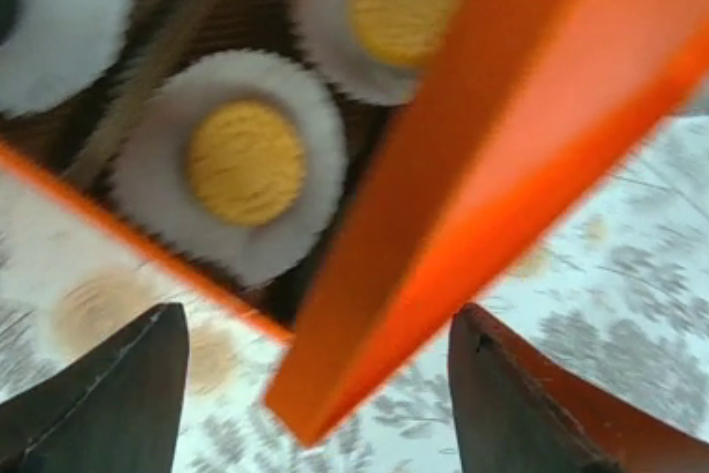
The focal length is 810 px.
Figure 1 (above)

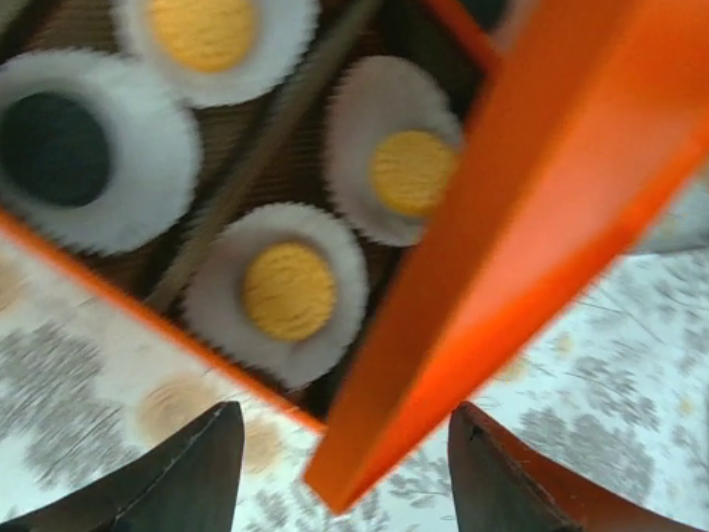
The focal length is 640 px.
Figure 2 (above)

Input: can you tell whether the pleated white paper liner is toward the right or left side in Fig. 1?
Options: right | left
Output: left
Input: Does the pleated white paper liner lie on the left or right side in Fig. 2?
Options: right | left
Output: left
